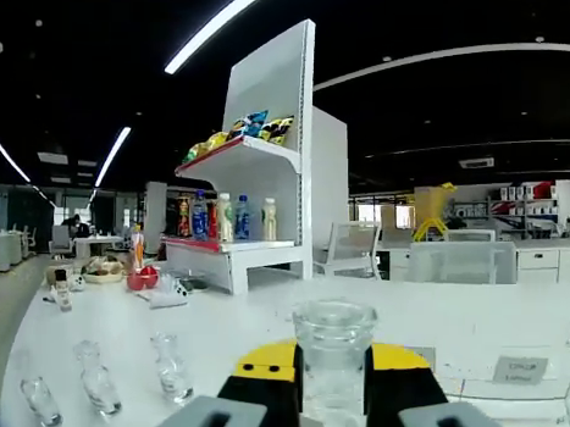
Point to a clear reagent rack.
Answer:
[509, 394]

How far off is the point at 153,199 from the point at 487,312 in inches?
314.00

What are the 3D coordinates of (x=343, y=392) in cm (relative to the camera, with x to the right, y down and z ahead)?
(2.2, 7.8, 9.1)

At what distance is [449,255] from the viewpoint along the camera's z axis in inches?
33.01

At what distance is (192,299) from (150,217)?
7.249 m

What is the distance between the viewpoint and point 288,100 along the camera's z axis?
3.741 ft

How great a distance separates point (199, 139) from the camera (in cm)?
437.2

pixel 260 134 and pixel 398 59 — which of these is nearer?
pixel 260 134

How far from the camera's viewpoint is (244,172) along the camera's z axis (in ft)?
3.976

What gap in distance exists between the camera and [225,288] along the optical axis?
844 mm

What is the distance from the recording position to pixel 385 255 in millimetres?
2263

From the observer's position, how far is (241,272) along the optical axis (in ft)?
2.739

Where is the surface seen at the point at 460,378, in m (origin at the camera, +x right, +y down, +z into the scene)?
(0.233, 0.237, 0.242)

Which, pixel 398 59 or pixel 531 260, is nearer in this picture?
pixel 531 260

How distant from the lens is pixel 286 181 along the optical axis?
43.26 inches

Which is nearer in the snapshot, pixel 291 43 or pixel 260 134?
pixel 260 134

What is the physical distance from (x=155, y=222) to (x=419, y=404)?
8073mm

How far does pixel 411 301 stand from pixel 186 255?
0.908 m

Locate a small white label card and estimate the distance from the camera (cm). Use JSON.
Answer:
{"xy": [521, 370], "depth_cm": 11.1}
